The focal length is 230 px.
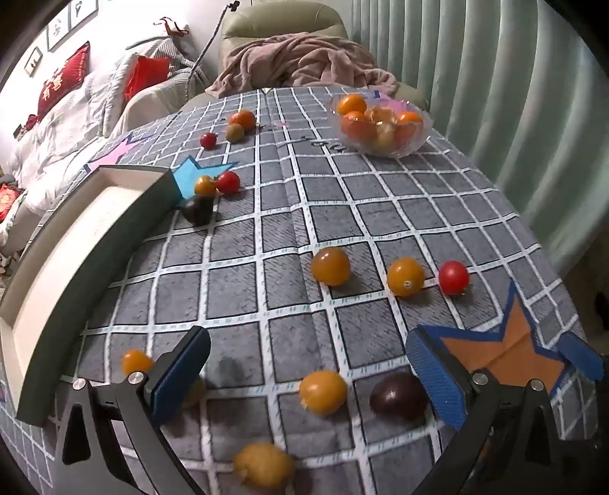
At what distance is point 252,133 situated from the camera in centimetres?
28.8

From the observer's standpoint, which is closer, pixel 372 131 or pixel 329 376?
pixel 329 376

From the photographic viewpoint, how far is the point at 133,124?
0.617m

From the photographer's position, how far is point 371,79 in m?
0.689

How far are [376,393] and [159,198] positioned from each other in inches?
8.66

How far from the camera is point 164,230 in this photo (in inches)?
7.06

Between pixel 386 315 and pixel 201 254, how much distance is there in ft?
0.437

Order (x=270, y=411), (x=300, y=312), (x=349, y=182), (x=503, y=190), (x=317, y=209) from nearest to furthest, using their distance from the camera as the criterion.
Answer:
(x=270, y=411)
(x=300, y=312)
(x=317, y=209)
(x=349, y=182)
(x=503, y=190)

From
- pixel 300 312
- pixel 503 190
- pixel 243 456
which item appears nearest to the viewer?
pixel 243 456

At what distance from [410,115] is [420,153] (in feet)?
0.180

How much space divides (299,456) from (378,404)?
4.6 cm

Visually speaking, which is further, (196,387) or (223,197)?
(223,197)

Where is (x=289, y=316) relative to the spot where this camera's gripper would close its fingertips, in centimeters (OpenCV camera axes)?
(-1.0, -0.3, 0.1)

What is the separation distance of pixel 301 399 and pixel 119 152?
0.547 meters

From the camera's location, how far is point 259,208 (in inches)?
7.39

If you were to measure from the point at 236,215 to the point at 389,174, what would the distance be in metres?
0.153

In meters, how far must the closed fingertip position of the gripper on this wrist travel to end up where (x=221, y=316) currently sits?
0.051

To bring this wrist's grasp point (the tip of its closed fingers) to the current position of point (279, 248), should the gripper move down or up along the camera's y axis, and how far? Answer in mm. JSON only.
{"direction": "up", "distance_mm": 43}

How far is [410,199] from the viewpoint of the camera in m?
0.192

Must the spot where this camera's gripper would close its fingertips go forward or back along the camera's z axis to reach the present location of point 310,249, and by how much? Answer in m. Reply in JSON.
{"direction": "forward", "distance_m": 0.029}

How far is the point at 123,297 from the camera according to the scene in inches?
5.47

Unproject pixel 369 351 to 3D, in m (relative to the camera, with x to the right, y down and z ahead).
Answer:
(0.034, 0.049, 0.117)

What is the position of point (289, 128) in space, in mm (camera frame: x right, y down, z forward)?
(-25, -186, 294)

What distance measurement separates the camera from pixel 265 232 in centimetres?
17.1

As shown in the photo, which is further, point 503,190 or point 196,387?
point 503,190

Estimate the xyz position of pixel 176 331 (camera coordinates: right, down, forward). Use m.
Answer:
(-0.082, 0.044, 0.126)

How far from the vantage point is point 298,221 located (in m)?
0.177
